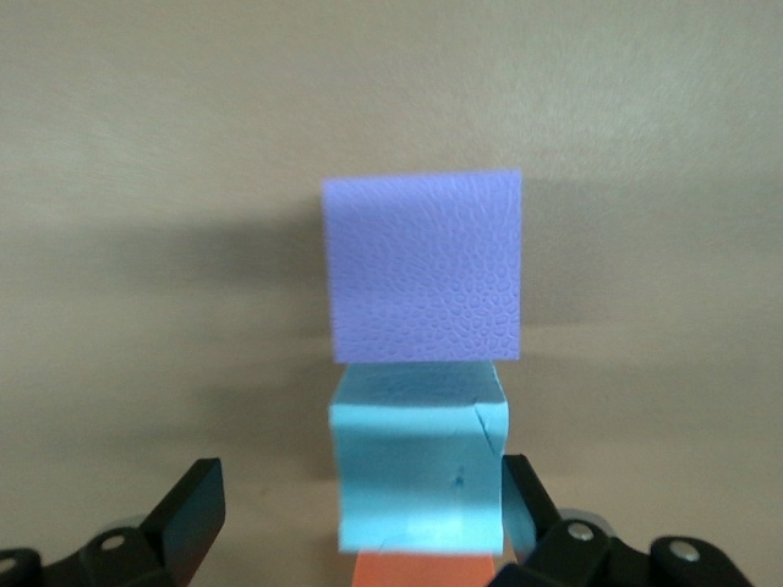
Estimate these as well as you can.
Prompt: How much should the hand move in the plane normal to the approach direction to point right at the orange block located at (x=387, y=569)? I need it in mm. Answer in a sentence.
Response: To center the orange block located at (x=387, y=569) on the tool axis, the gripper moves 8 millimeters to the right and 66 millimeters down.

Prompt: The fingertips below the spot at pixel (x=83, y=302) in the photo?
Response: Yes.

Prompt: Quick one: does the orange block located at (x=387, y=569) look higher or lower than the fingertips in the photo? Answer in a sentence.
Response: In the photo, the orange block located at (x=387, y=569) appears lower than the fingertips.

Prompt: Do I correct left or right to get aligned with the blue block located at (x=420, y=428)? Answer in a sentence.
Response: In the photo, the blue block located at (x=420, y=428) is found to the right of the gripper.

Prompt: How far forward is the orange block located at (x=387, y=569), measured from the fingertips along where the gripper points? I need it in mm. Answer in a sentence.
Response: Along where the gripper points, the separation between its tips and the orange block located at (x=387, y=569) is 37 millimeters.

